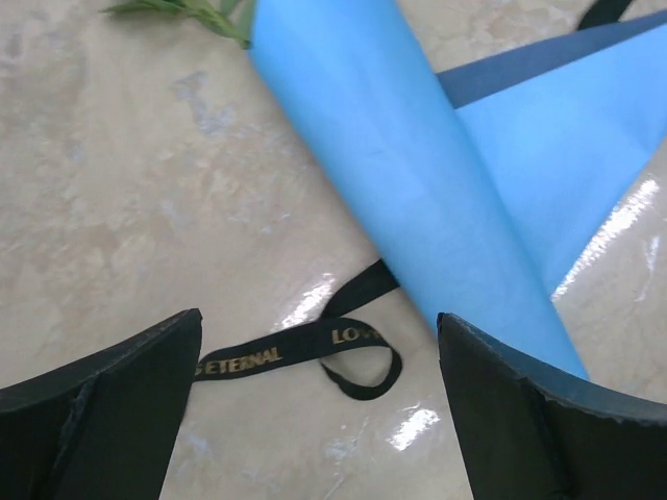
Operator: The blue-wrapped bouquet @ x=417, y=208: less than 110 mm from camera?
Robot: No
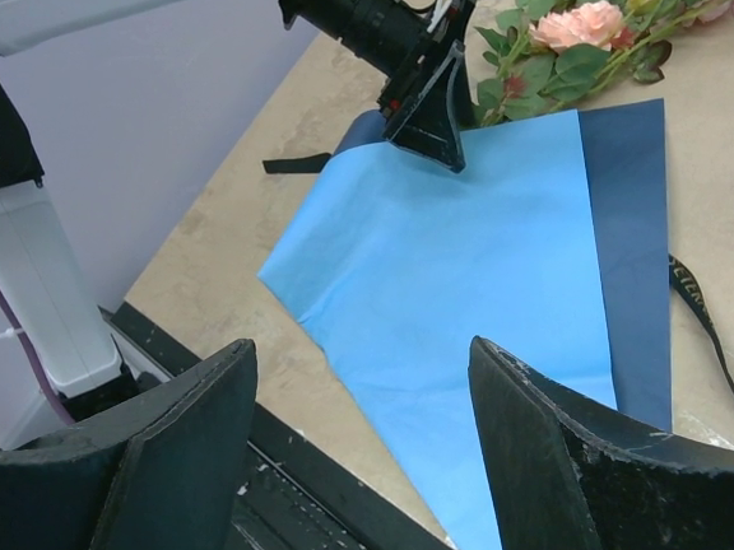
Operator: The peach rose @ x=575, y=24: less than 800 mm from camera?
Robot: Yes
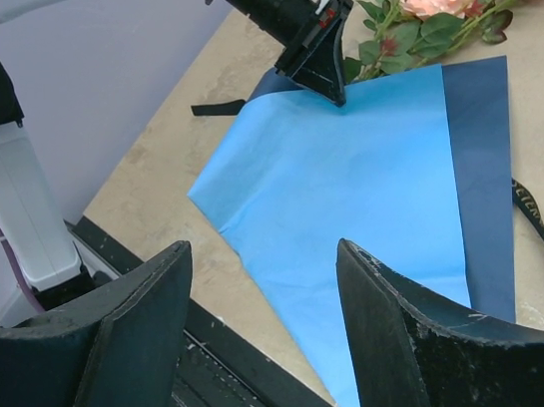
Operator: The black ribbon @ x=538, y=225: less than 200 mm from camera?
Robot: No
